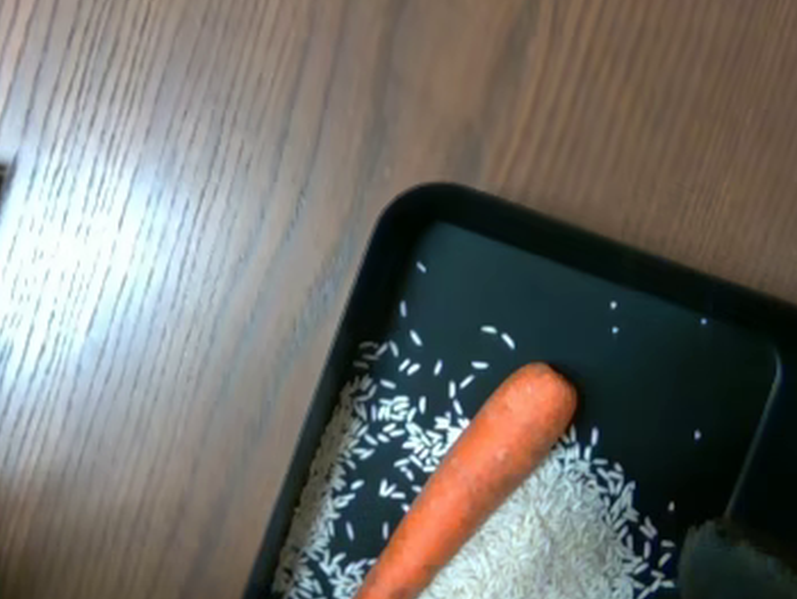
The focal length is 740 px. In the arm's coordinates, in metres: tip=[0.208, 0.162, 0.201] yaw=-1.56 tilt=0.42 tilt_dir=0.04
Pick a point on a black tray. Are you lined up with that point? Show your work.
Black tray: at (691, 356)
Where the gripper would land: (340, 371)
Offset right in the picture ~ 0.141 m
Offset up in the picture ~ 0.006 m
Picture right, in the arm's axes = (cos(yaw), sin(yaw)) = (cos(-1.56), sin(-1.56)) = (0.011, -1.000)
Picture up, in the arm's axes = (-sin(yaw), cos(yaw)) = (1.000, 0.011)
Move = offset right * picture right + offset up * picture up = 0.141 * (0.011, -1.000) + 0.006 * (1.000, 0.011) = (0.008, -0.141) m
New position = tip + move = (0.208, 0.162) + (0.008, -0.141) = (0.216, 0.021) m
Length of the move = sqrt(0.008**2 + (-0.141)**2) = 0.141 m
Lined up (within 0.02 m)? 0.141 >= 0.02, so no
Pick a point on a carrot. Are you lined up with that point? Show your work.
Carrot: at (520, 424)
Where the gripper would land: (340, 371)
Offset right in the picture ~ 0.068 m
Offset up in the picture ~ -0.018 m
Picture right, in the arm's axes = (cos(yaw), sin(yaw)) = (cos(-1.56), sin(-1.56)) = (0.011, -1.000)
Picture up, in the arm's axes = (-sin(yaw), cos(yaw)) = (1.000, 0.011)
Move = offset right * picture right + offset up * picture up = 0.068 * (0.011, -1.000) + (-0.018) * (1.000, 0.011) = (-0.017, -0.068) m
New position = tip + move = (0.208, 0.162) + (-0.017, -0.068) = (0.191, 0.094) m
Length of the move = sqrt((-0.017)**2 + (-0.068)**2) = 0.070 m
Lined up (within 0.02 m)? 0.070 >= 0.02, so no
